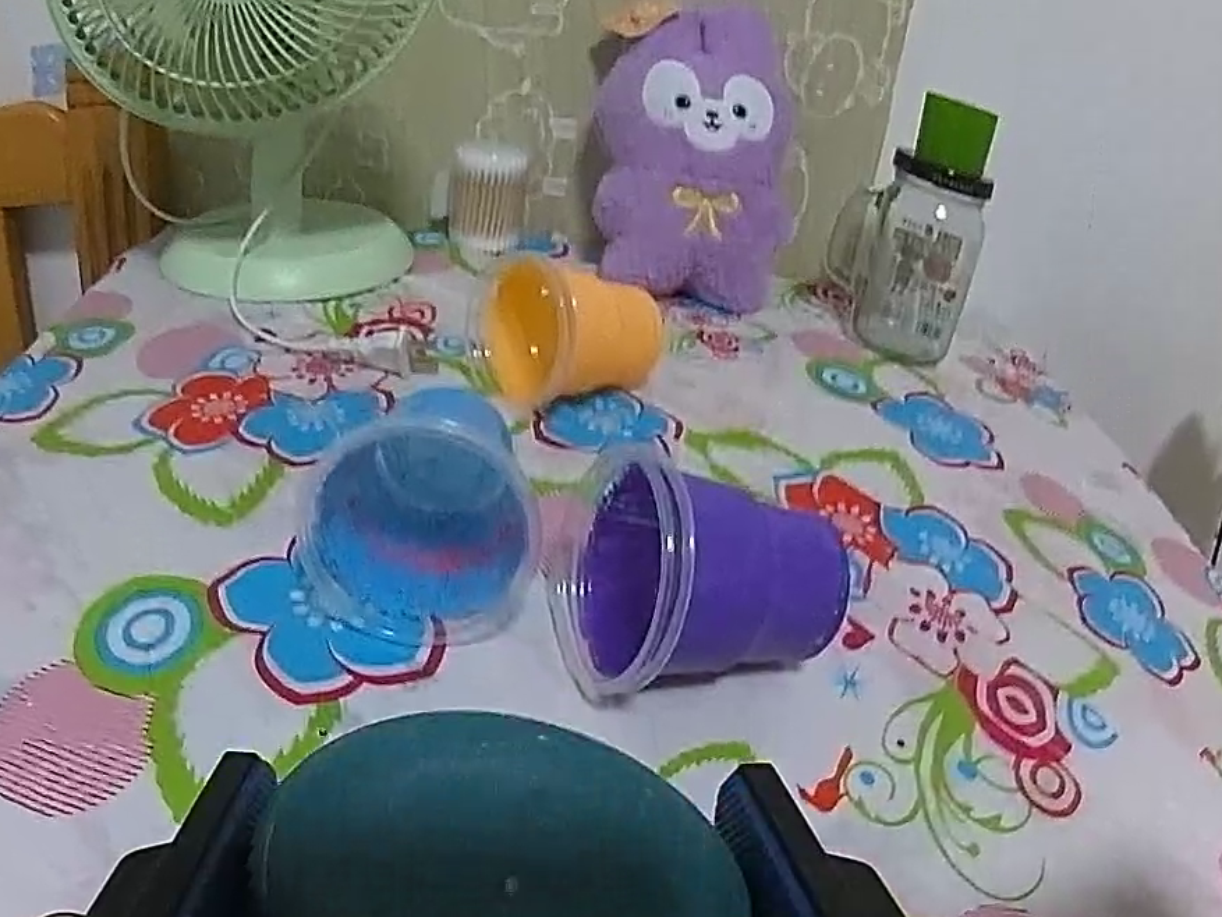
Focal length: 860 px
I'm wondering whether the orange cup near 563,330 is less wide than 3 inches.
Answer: yes
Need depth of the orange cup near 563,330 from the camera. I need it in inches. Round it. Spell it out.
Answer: fifteen inches
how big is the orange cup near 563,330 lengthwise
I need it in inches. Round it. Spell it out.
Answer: four inches
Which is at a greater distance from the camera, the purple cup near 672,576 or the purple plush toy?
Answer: the purple plush toy
